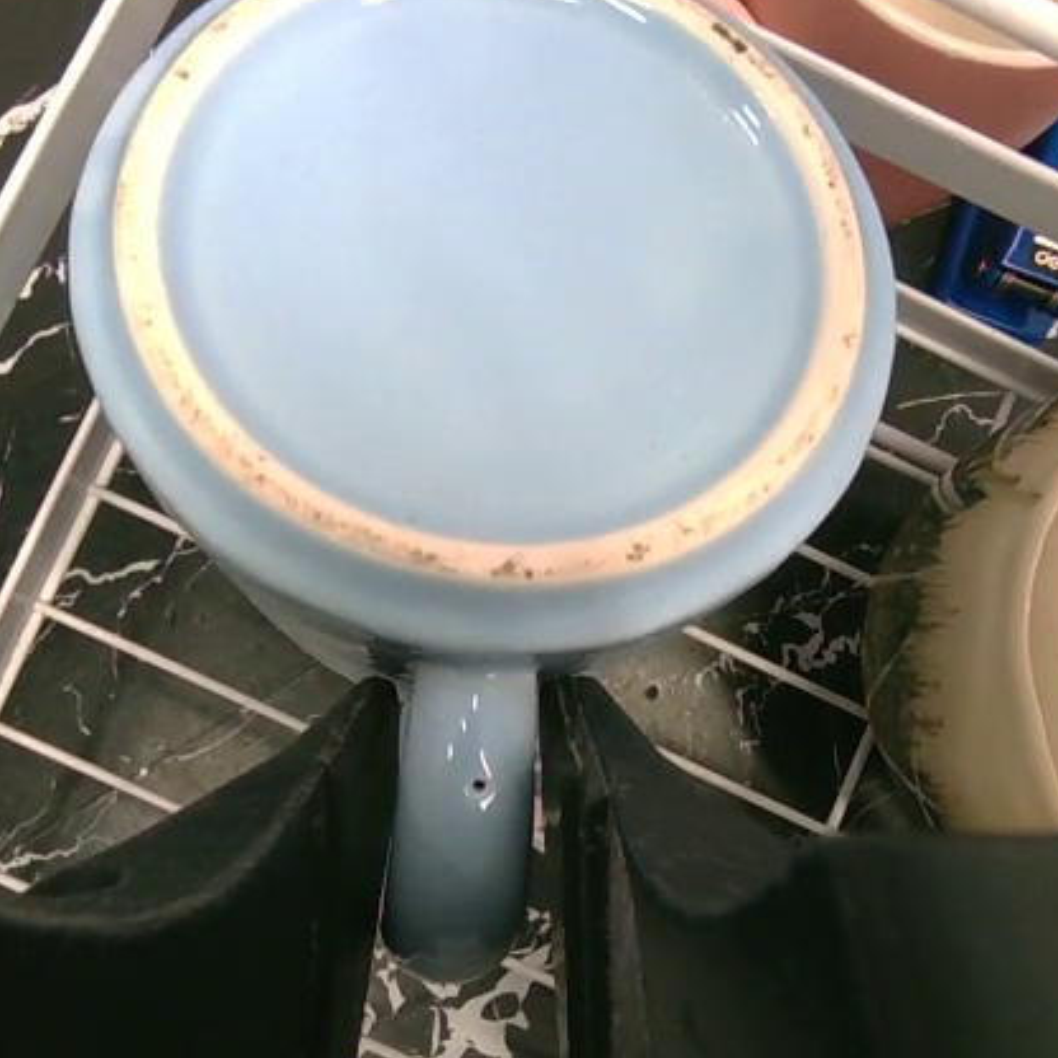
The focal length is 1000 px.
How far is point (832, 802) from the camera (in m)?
0.254
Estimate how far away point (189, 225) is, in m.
0.116
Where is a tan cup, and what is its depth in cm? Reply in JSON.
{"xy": [843, 11], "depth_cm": 16.4}
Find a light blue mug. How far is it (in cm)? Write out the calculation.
Location: (481, 273)
Endpoints: (215, 553), (869, 206)
Size in pixels = √((869 - 215)² + (553 - 206)²) = 740 px
Actual size ≈ 9.2 cm
Depth = focal length · actual size / size in pixels = 1000 · 9.2 / 740 = 12.4 cm
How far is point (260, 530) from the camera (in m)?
0.109
